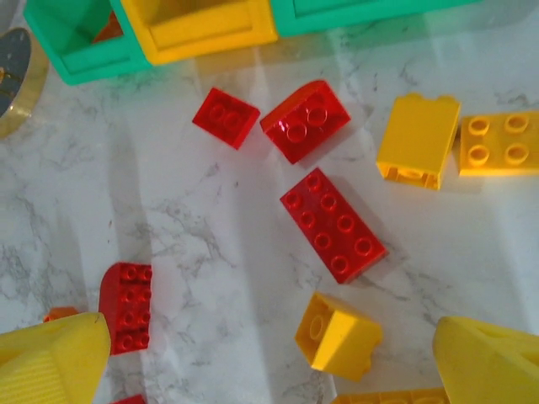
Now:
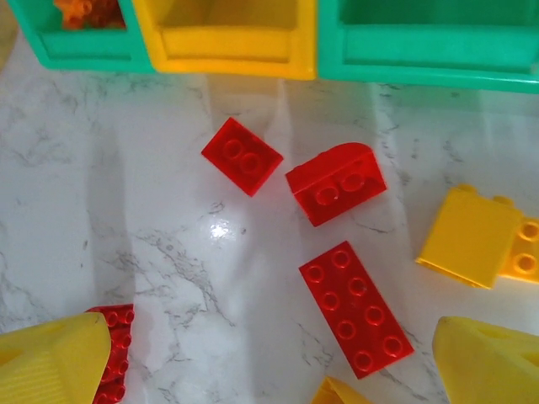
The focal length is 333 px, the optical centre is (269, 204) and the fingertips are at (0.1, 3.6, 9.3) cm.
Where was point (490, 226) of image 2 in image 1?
[433, 121]
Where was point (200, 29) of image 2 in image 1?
[179, 18]
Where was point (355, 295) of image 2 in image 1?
[328, 210]
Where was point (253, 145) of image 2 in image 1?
[233, 106]
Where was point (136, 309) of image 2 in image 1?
[153, 268]
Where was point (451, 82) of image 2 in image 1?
[395, 10]
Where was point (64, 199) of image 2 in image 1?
[91, 190]
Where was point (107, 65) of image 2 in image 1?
[112, 69]
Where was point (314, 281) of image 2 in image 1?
[292, 205]
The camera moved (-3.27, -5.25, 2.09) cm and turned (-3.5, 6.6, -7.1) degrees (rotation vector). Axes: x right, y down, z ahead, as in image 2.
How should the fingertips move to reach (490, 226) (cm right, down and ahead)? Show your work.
Same point in image 1: (433, 121)
Lens distortion: small
Without the rotation = (433, 121) rotated by (3.5, -6.6, 7.1) degrees = (400, 122)
Disparity in y = 122 - 226 = -104 px
Pixels from centre = 122 - 204 = -82 px
Depth = (focal length · move down - pixels from centre · move ahead) / disparity = (333 · (-5.25) - (-82) · 2.09) / (-104) = (-1748.25 - (-171.38)) / (-104) = -1576.87 / (-104) = 15.2 cm
Right of the camera = (x - centre x) · depth / focal length = (490 - 269) · 15.2 / 333 = 10.1 cm
Down from the camera = (y - centre y) · depth / focal length = (226 - 204) · 15.2 / 333 = 1.0 cm
From the fingertips = (right, down, depth) - fingertips = (10.1, 1.0, 15.2) - (0.1, 3.6, 9.3) = (10.0, -2.6, 5.9) cm
Between the fingers? no
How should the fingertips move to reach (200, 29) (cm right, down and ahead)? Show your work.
Same point in image 1: (179, 18)
Lens distortion: small
Without the rotation = (179, 18) rotated by (3.5, -6.6, 7.1) degrees = (159, -30)
Disparity in y = -30 - 29 = -59 px
Pixels from centre = -30 - 204 = -234 px
Depth = (focal length · move down - pixels from centre · move ahead) / disparity = (333 · (-5.25) - (-234) · 2.09) / (-59) = (-1748.25 - (-489.06)) / (-59) = -1259.19 / (-59) = 21.3 cm
Right of the camera ≈ -4.4 cm
Down from the camera ≈ -11.3 cm
From the fingertips = (right, down, depth) - fingertips = (-4.4, -11.3, 21.3) - (0.1, 3.6, 9.3) = (-4.5, -14.9, 12.0) cm
Between the fingers? no
